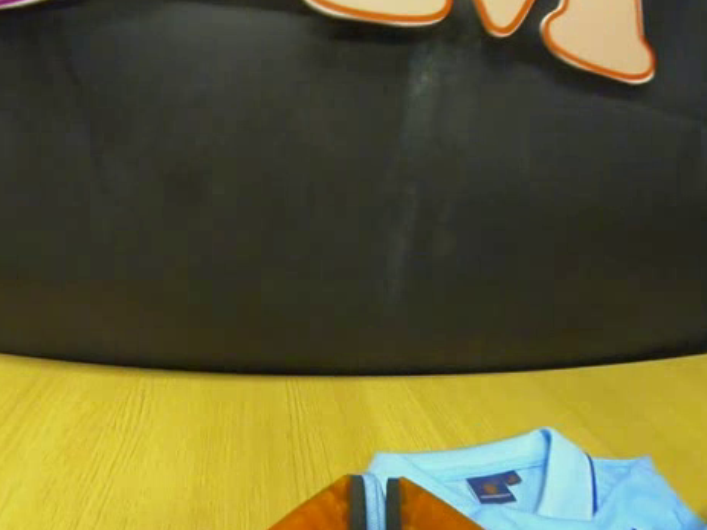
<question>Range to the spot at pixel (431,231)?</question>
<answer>39 centimetres</answer>
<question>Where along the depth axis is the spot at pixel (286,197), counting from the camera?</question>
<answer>36 centimetres</answer>
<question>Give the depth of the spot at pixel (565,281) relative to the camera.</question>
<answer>43 centimetres</answer>
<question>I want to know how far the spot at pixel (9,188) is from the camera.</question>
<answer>31 centimetres</answer>
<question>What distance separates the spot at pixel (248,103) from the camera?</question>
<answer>32 centimetres</answer>
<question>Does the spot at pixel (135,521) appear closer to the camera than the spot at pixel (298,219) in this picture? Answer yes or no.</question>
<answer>Yes</answer>
